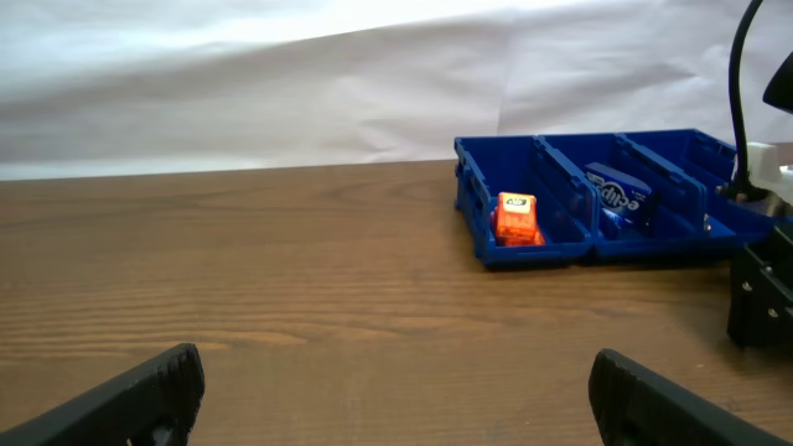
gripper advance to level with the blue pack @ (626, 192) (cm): 33.3
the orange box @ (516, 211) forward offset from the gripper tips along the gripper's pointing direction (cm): 29.3
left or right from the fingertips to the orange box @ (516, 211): right
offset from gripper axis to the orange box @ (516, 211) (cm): 10.6 to the right; 9.0 down
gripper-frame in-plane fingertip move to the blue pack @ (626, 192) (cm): 22.8 to the right; 8.3 down
